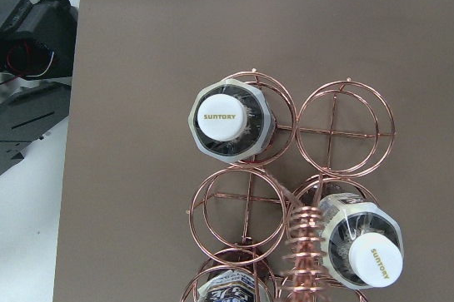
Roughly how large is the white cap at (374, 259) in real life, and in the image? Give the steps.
Physical span ≈ 3.0 cm
Edges: (360, 276), (391, 242)
Span in the image = √((391 − 360)² + (276 − 242)²) = 46 px
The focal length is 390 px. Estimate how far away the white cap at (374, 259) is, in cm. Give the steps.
Distance from the camera = focal length × physical span / span in the image = 390 × 3.0 / 46 = 25.4 cm
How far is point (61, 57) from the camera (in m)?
0.504
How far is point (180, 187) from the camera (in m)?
0.461
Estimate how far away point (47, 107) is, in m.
0.487
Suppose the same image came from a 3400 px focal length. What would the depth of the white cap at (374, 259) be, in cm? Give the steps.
Distance from the camera = focal length × physical span / span in the image = 3400 × 3.0 / 46 = 221.7 cm
